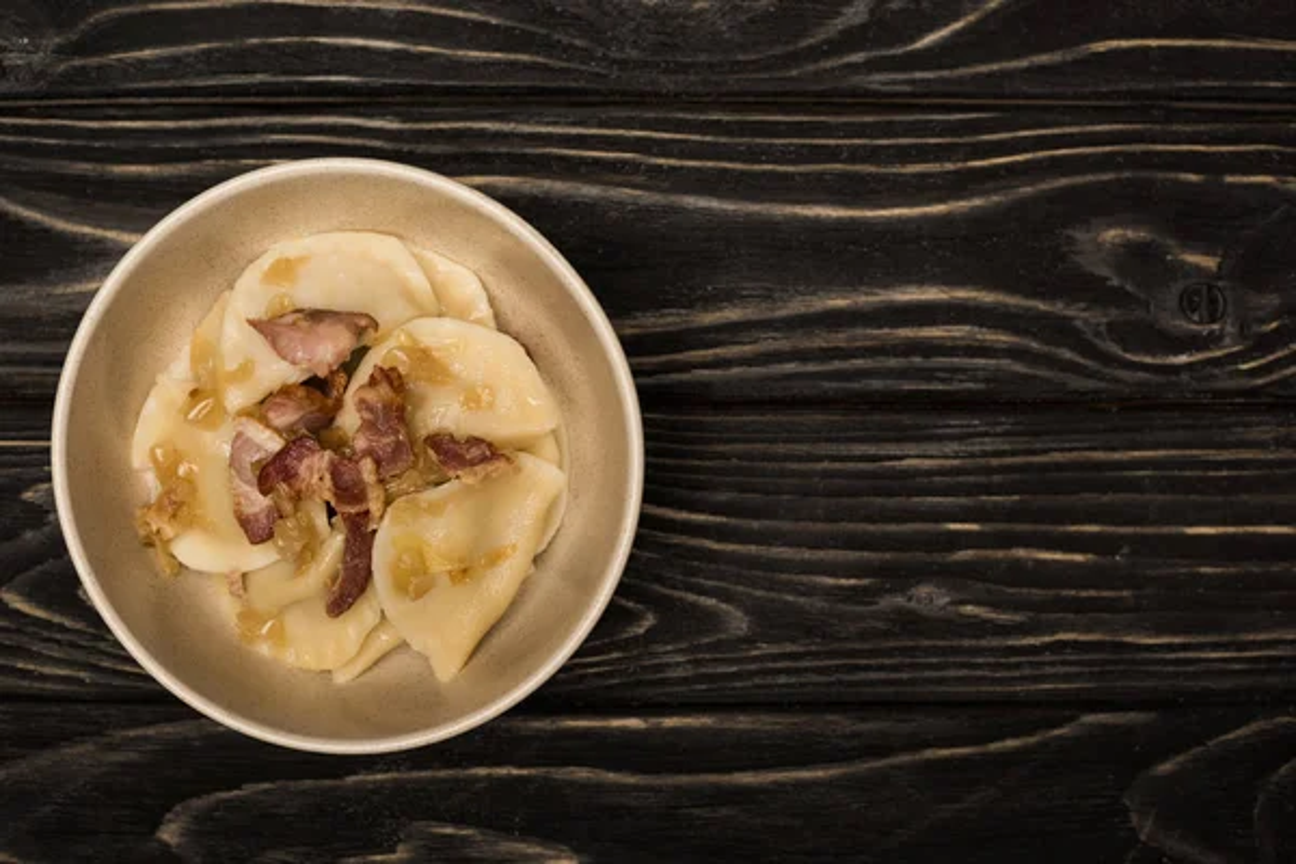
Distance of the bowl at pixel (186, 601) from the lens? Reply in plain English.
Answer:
That's 67.6 cm.
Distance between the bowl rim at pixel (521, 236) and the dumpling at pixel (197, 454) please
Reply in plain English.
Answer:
Around 12.7 cm.
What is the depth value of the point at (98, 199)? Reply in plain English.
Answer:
69.8 cm.
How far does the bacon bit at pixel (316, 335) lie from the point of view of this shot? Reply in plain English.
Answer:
Its depth is about 65.6 cm.
